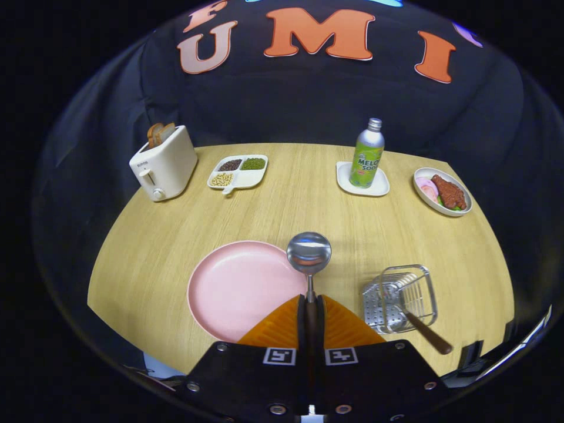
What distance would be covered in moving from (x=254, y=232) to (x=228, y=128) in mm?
559

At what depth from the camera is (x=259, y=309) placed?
0.26m

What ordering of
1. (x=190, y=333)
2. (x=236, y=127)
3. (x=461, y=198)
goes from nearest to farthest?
(x=190, y=333), (x=461, y=198), (x=236, y=127)

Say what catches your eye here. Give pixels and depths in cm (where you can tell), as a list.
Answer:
- spoon (308,254): 14.2 cm
- desk (165,247): 36.5 cm
- divided tray (238,173): 50.0 cm
- plate (242,288): 28.8 cm
- fork (421,328)
- small white square dish (380,187): 43.5 cm

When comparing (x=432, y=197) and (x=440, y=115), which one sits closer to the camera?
(x=432, y=197)

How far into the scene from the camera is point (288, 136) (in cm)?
66.7

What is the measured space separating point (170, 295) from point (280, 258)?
0.23 meters

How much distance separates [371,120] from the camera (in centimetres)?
31.5

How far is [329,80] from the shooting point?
45.7 centimetres

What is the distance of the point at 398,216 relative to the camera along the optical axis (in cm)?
37.2

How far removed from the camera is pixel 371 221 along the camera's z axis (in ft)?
1.22

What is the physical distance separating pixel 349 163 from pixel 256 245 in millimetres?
373

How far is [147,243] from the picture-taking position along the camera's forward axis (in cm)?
37.5

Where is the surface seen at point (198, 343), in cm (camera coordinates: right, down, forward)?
(-14.9, 24.1, 21.8)

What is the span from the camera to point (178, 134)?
0.44 metres

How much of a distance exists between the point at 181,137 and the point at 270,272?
0.47 meters

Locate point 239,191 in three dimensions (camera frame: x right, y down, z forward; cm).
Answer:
(-10.5, -5.6, 47.1)

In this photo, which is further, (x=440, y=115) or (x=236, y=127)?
(x=236, y=127)
